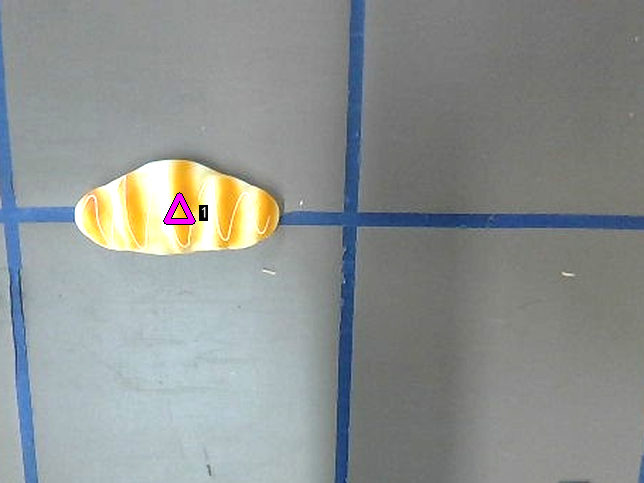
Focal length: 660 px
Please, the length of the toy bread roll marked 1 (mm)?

Around 135 mm.

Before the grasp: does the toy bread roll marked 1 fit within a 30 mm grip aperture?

No.

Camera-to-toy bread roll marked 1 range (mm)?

Around 431 mm.

